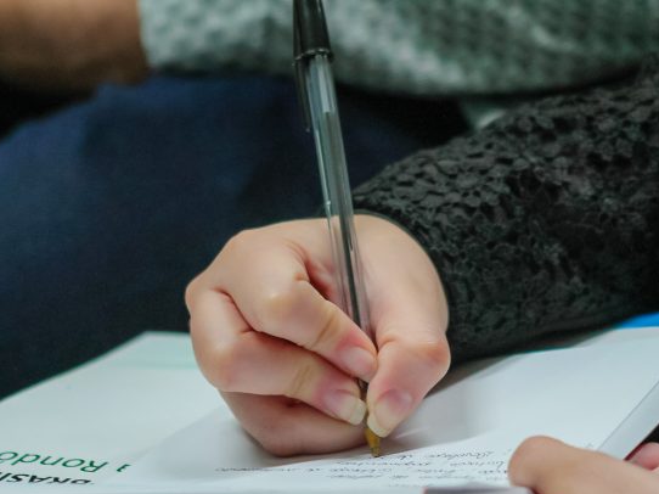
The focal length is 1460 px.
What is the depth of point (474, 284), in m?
0.50
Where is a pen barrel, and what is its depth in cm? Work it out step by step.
Position in the image: (337, 194)
Endpoints: (315, 57), (369, 335)
Apparent span = sqrt((369 - 315)^2 + (335 - 57)^2) = 283 px
Physical span: about 8.8 cm
Depth = focal length * physical span / apparent span = 1460 * 8.8 / 283 = 45.4 cm
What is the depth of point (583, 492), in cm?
38.8
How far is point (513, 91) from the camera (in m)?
0.60
